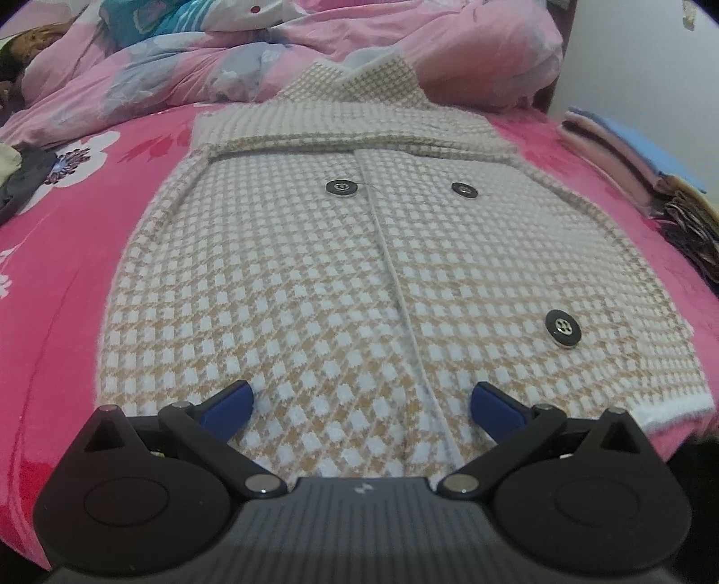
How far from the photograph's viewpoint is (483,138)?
39.8cm

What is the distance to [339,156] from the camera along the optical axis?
0.33 m

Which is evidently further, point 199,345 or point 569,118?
point 569,118

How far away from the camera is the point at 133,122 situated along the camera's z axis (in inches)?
17.09

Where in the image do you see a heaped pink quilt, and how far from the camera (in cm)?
(224, 58), 49.1 cm

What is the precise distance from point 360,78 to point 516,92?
1.305 ft

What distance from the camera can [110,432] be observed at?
72 millimetres

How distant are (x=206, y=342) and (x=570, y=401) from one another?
19.0 cm

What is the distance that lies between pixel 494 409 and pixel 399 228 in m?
0.15

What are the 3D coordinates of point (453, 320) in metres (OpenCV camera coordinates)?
(0.048, 0.006, 0.172)

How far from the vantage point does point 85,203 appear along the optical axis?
0.836 feet

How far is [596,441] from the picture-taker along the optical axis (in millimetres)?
66

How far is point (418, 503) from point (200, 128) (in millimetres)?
445

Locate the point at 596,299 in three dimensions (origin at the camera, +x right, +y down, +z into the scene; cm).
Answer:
(17.2, -0.6, 20.2)

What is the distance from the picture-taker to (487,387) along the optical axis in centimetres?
12.3

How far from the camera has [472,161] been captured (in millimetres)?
364

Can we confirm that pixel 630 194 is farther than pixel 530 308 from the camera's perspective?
Yes

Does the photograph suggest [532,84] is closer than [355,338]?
No
